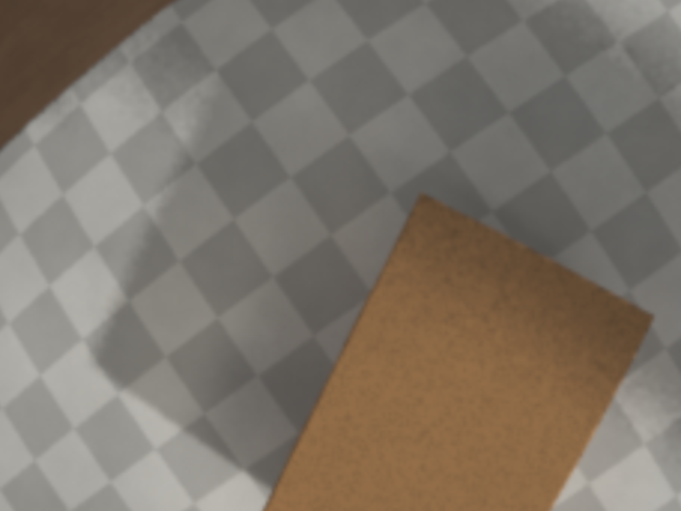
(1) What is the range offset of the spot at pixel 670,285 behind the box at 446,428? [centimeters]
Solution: approximately 4.1 centimetres
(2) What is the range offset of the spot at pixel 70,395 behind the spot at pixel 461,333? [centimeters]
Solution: approximately 6.5 centimetres
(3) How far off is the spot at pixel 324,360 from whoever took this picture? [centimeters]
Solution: approximately 21.1 centimetres
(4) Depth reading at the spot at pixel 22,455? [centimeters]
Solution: approximately 22.5 centimetres
